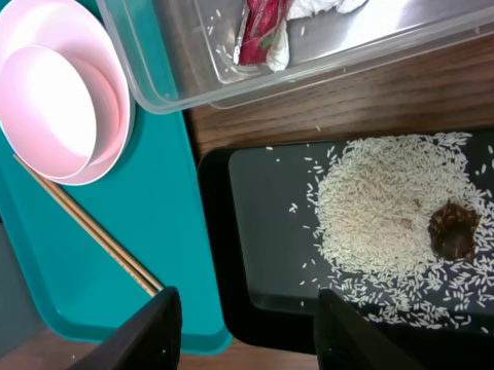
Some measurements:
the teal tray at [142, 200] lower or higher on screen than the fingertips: higher
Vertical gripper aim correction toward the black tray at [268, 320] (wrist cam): down
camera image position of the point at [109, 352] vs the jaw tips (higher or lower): lower
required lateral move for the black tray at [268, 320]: right
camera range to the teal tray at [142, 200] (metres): 0.354
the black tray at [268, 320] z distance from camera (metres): 0.332
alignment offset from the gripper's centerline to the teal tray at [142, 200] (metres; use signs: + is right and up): (-0.111, -0.092)
